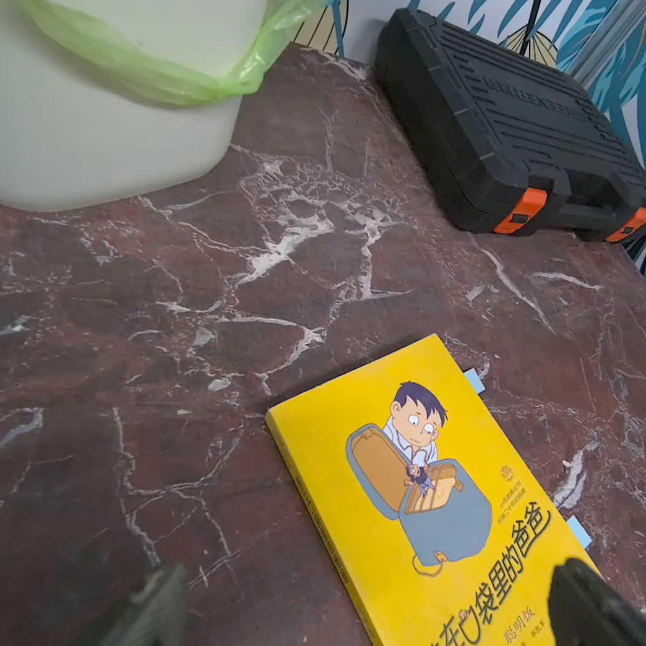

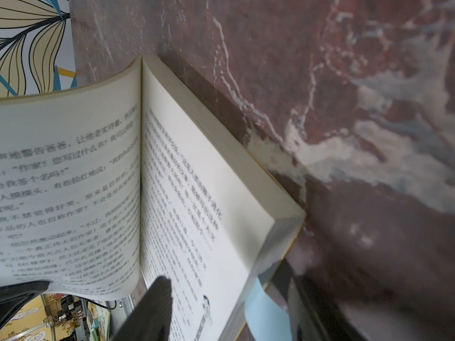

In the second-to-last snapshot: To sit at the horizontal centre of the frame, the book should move left.
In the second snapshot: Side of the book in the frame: left.
